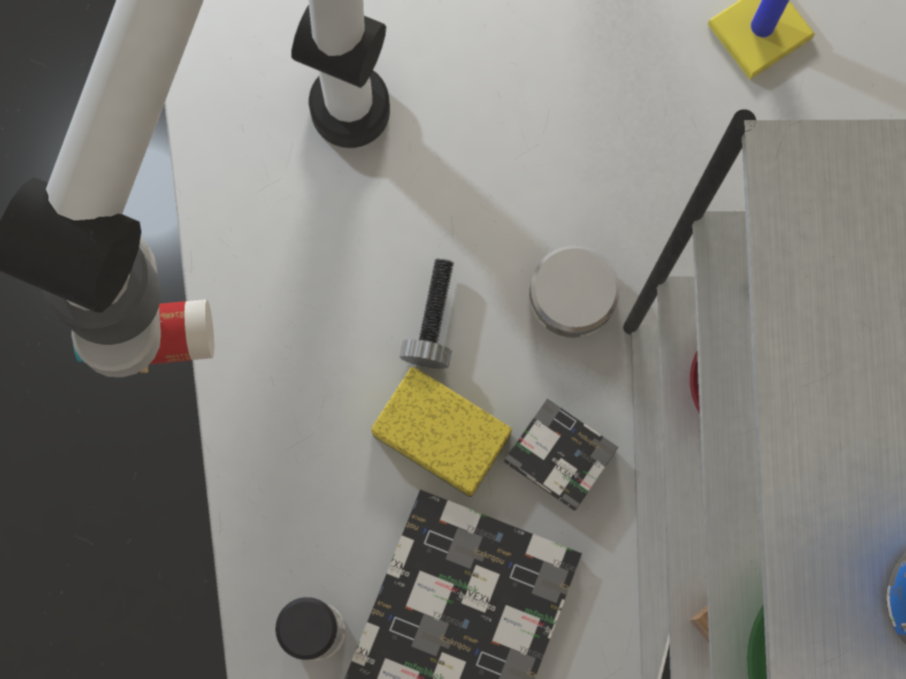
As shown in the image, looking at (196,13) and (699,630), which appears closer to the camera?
(196,13)

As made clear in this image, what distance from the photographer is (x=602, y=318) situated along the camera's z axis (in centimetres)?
151.8

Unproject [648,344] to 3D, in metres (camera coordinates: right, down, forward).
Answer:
(0.188, 0.005, 1.537)

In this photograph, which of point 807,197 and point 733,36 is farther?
point 733,36

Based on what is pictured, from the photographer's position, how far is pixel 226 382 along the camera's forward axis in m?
1.538

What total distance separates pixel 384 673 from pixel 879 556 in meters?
0.663

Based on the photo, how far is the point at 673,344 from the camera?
1.336 meters

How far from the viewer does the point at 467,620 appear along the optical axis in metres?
1.479

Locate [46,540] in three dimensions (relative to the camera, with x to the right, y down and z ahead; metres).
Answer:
(-0.582, 0.288, 2.289)

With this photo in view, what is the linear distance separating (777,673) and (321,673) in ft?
2.208

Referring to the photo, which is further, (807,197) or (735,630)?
(735,630)

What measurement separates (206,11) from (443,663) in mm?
689

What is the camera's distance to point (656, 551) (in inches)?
58.96

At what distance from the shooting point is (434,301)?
152.4 centimetres

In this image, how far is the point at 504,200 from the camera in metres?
1.576

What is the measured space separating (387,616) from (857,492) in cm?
65.6

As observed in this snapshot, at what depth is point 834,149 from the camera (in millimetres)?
957
